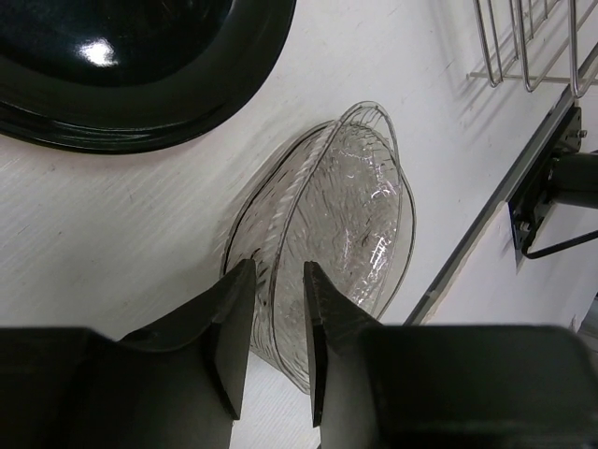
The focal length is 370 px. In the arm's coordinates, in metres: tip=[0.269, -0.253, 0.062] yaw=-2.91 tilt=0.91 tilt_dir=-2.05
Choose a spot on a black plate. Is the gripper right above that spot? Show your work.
Black plate: pixel (113, 77)
Where the gripper would land: (228, 247)
Offset right in the picture ≈ -0.048 m
Offset up in the picture ≈ 0.073 m
Picture right, in the arm's axes = (cos(yaw), sin(yaw)) = (cos(-2.91), sin(-2.91)) = (-0.973, -0.230)
Picture up, in the arm's axes = (-sin(yaw), cos(yaw)) = (0.230, -0.973)
Move = offset right × picture right + offset up × picture up = -0.048 × (-0.973, -0.230) + 0.073 × (0.230, -0.973) = (0.063, -0.060) m
Goal = tip + move = (0.269, -0.253) + (0.063, -0.060) = (0.332, -0.313) m
Length of the move = √(0.063² + (-0.060)²) = 0.087 m
Lined up (within 0.02 m)? 0.087 ≥ 0.02, so no
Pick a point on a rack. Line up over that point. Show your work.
Rack: pixel (507, 47)
Where the gripper would land: (228, 247)
Offset right in the picture ≈ 0.291 m
Offset up in the picture ≈ 0.132 m
Picture right, in the arm's axes = (cos(yaw), sin(yaw)) = (cos(-2.91), sin(-2.91)) = (-0.973, -0.230)
Picture up, in the arm's axes = (-sin(yaw), cos(yaw)) = (0.230, -0.973)
Move = offset right × picture right + offset up × picture up = 0.291 × (-0.973, -0.230) + 0.132 × (0.230, -0.973) = (-0.253, -0.195) m
Goal = tip + move = (0.269, -0.253) + (-0.253, -0.195) = (0.016, -0.448) m
Length of the move = √((-0.253)² + (-0.195)²) = 0.319 m
Lined up before the move (within 0.02 m)? 0.319 ≥ 0.02, so no
